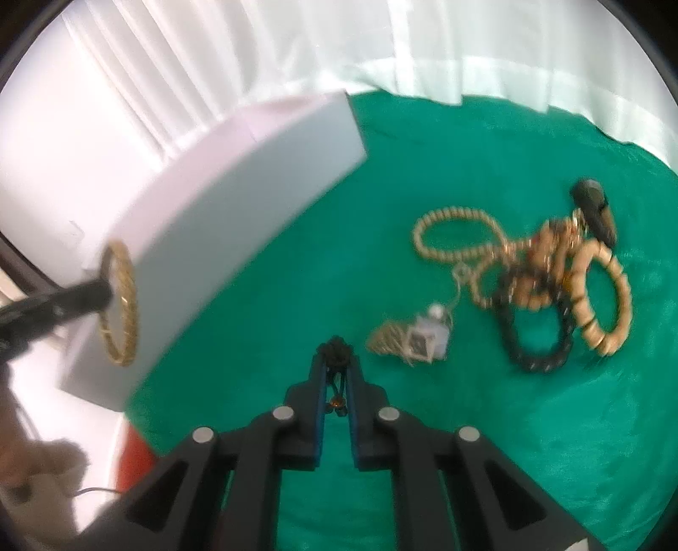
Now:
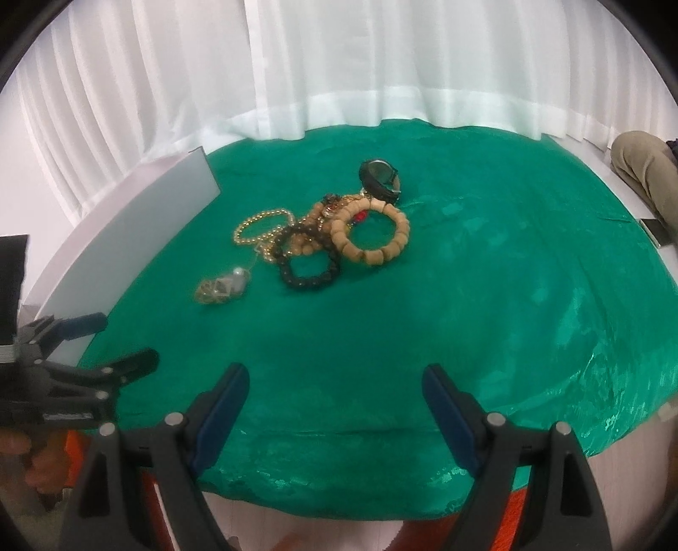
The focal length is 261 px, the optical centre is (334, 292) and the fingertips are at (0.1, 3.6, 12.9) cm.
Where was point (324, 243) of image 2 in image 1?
[555, 298]
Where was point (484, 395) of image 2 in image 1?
out of view
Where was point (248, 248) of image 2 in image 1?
[441, 267]
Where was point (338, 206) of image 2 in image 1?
[562, 240]
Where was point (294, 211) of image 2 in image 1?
[501, 223]
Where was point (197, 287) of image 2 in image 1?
[374, 328]
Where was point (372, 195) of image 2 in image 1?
[595, 235]
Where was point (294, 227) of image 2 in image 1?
[529, 269]
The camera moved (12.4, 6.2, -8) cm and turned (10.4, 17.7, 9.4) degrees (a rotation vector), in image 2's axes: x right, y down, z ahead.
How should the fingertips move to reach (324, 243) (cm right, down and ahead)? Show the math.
Same point in image 1: (555, 298)
Lens distortion: too large to triangulate
Depth by eye ≈ 25.4 cm
Right of the camera = (x - centre x) * depth / focal length = (324 - 334) * 25.4 / 261 = -1.0 cm
Down from the camera = (y - centre y) * depth / focal length = (243 - 292) * 25.4 / 261 = -4.8 cm
Offset = (right, down, depth) - fingertips = (-1.0, -4.8, 25.4) - (0.1, 3.6, 12.9) = (-1.1, -8.4, 12.5) cm
Between the fingers? no
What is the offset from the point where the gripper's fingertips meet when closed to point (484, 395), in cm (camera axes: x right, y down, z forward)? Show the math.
Same point in image 1: out of view, so can't triangulate
Depth by eye ≈ 14.0 cm
Right of the camera ≈ 9.8 cm
Down from the camera ≈ 6.7 cm
Offset = (right, down, depth) - fingertips = (9.8, 6.7, 14.0) - (0.1, 3.6, 12.9) = (9.7, 3.1, 1.1) cm
Between the fingers? no
